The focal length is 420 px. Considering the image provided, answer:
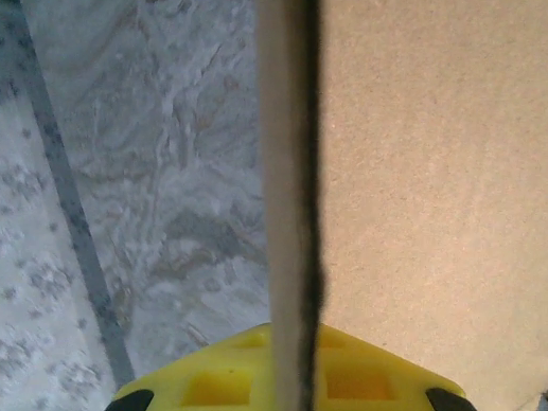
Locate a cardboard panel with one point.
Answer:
(446, 147)

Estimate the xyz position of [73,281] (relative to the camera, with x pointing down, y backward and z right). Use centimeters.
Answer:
(8.8, -49.1, -23.4)

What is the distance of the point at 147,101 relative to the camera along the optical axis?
40.3cm

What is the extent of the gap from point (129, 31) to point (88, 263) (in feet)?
0.872

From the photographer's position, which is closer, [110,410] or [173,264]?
[110,410]

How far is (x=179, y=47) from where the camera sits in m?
0.374

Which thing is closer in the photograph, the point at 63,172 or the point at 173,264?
the point at 173,264

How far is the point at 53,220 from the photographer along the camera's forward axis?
490 millimetres

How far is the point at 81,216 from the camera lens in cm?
48.6

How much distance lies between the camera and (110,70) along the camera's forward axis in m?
0.421

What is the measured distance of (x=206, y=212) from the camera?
0.387 meters

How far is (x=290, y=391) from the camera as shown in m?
0.063

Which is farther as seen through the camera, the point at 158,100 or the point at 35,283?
the point at 35,283

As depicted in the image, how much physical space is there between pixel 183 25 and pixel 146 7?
50 mm

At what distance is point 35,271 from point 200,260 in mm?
201

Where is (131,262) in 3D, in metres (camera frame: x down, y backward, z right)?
(0.060, -0.445, -0.150)

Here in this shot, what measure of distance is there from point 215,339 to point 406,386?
0.363 metres

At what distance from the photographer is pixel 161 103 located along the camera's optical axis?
39.4cm
